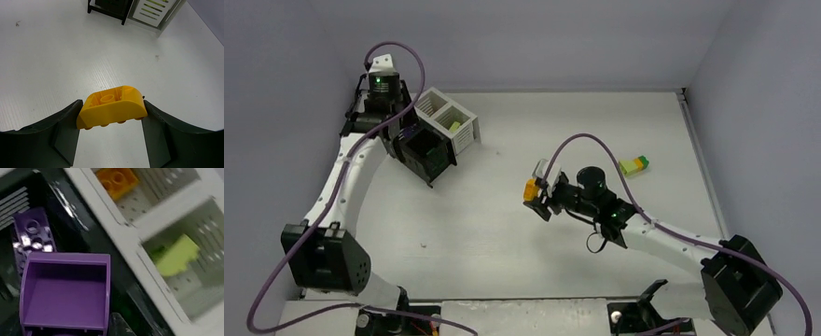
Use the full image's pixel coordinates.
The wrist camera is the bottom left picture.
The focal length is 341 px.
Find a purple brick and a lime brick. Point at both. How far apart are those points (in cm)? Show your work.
Purple brick: pixel (64, 302), depth ≈ 12.5 cm
Lime brick: pixel (176, 255), depth ≈ 31.7 cm
Offset across the image ≈ 10.3 cm
Depth offset = 31.7 - 12.5 = 19.2 cm
Distance = sqrt(offset across the image^2 + depth offset^2) = sqrt(10.3^2 + 19.2^2) = 21.8 cm
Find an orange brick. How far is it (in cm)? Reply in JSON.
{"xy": [116, 177], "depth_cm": 35.8}
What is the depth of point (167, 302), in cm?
26.1
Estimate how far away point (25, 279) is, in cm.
12.5
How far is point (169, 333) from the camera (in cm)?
26.0
